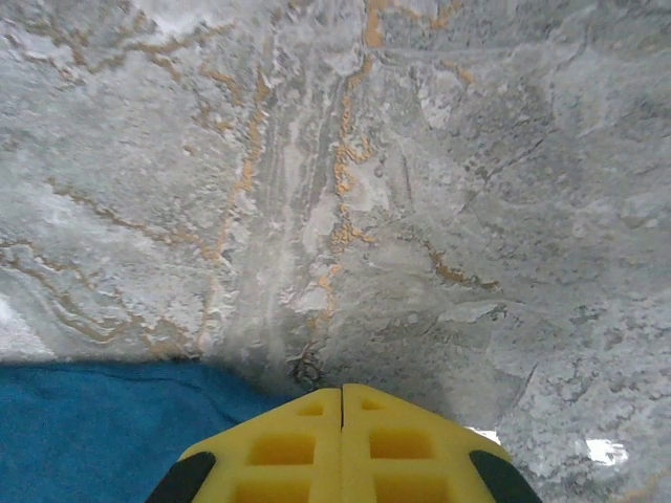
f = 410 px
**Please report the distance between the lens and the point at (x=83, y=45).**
0.126 m.

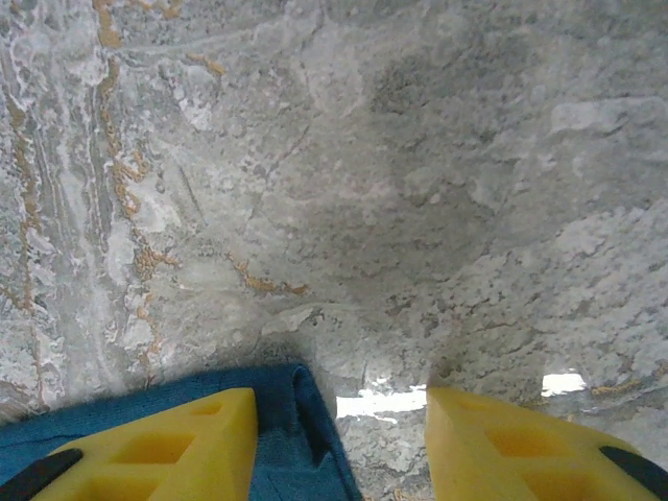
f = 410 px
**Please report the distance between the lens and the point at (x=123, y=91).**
0.085 m.

